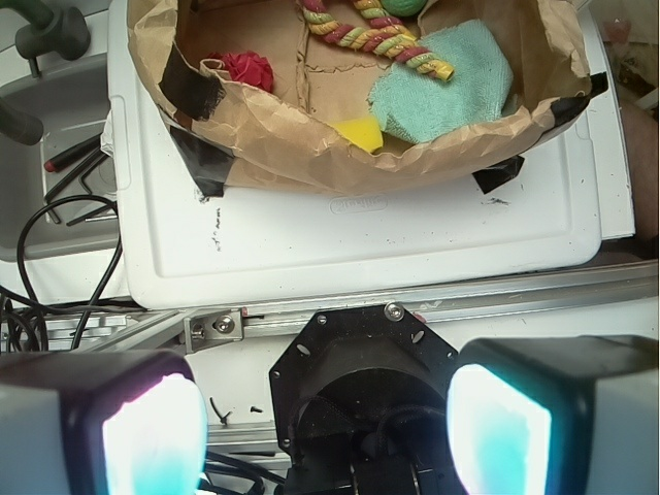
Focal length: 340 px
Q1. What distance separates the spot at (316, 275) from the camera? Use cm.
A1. 28.5 cm

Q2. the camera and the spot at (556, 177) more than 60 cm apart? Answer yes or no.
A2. No

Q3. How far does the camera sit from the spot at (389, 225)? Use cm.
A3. 28.3 cm

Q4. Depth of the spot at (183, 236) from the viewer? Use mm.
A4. 293 mm

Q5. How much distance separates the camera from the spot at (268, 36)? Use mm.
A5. 280 mm

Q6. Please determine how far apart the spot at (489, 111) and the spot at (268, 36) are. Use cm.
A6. 18.9 cm

